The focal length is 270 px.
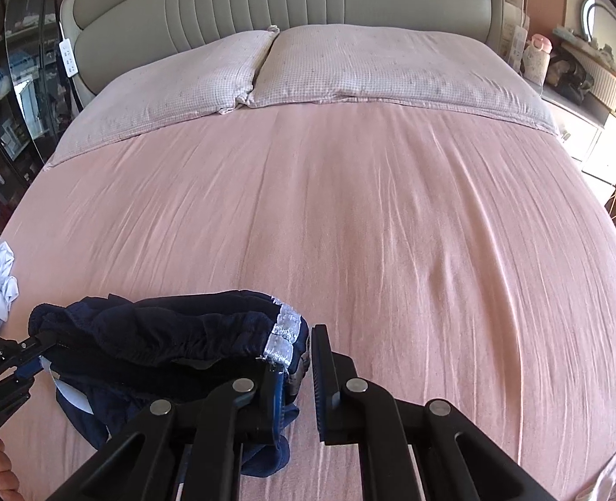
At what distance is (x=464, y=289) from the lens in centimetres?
21.6

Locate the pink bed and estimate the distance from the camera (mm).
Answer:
(390, 230), 260 mm

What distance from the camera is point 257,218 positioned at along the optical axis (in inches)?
11.33

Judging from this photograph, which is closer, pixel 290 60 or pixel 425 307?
pixel 425 307

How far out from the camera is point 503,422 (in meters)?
0.14

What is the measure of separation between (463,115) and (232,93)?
436 mm

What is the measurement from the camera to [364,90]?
416mm

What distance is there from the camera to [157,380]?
5.22 inches

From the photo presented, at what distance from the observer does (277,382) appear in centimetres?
8.0

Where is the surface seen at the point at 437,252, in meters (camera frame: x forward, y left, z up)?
(0.239, -0.125, -0.001)

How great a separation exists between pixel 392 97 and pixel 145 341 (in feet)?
1.68

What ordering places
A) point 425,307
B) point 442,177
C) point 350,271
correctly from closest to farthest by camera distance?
point 425,307, point 350,271, point 442,177

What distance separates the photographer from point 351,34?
513mm

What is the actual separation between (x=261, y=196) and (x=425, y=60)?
489 mm

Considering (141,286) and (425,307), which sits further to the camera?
(141,286)

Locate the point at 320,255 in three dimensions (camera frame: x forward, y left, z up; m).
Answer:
(0.253, -0.012, -0.005)

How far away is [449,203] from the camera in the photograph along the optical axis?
0.27 meters

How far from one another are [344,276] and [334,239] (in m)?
0.04
